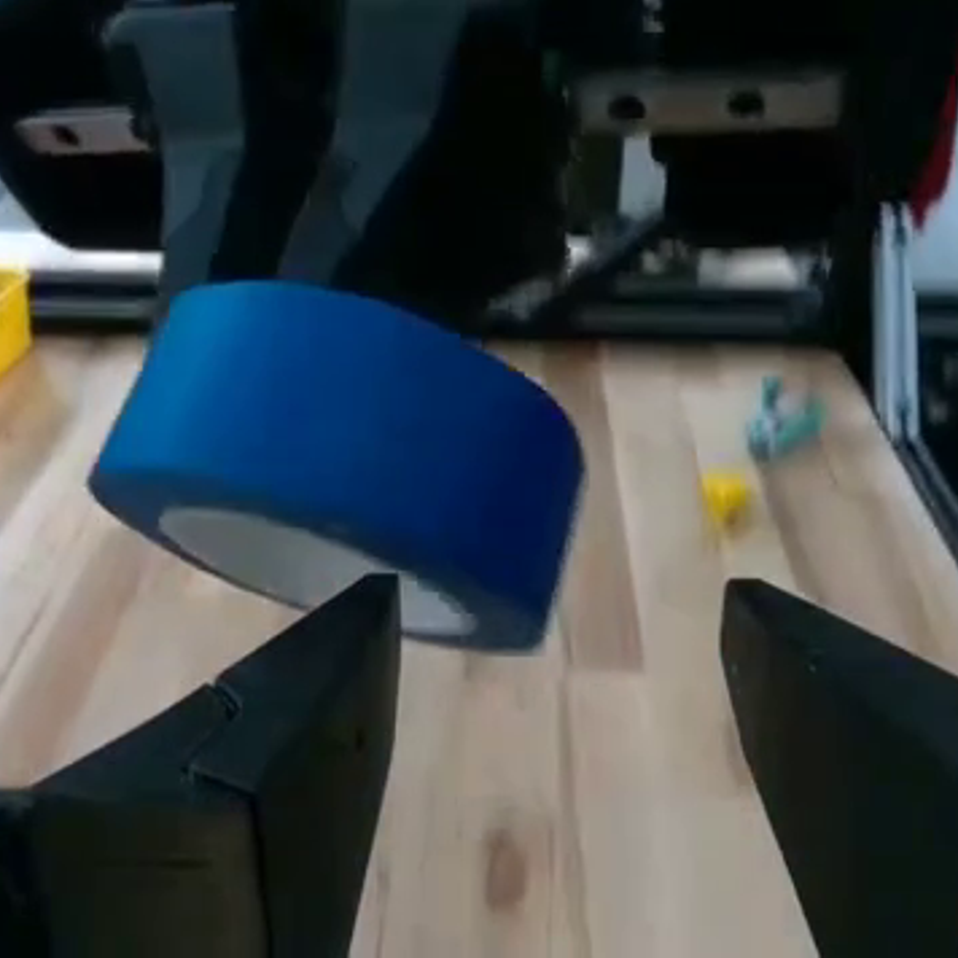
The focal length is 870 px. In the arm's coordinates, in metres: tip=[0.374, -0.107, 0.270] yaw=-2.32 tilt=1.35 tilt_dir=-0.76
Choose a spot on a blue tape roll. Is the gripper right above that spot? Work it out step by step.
Blue tape roll: at (343, 464)
Spot straight below the gripper: (568, 635)
Offset right in the image ≈ -0.026 m
Offset up in the image ≈ -0.003 m
Image right, in the arm's axes = (cos(yaw), sin(yaw)) = (cos(-2.32), sin(-2.32)) = (-0.681, -0.732)
Image up, in the arm's axes = (-sin(yaw), cos(yaw)) = (0.732, -0.681)
Move = offset right × image right + offset up × image up = -0.026 × (-0.681, -0.732) + (-0.003) × (0.732, -0.681) = (0.016, 0.021) m
Goal = tip + move = (0.374, -0.107) + (0.016, 0.021) = (0.390, -0.086) m
Distance to move = √(0.016² + 0.021²) = 0.026 m
Lined up (within 0.02 m)? 0.026 ≥ 0.02, so no
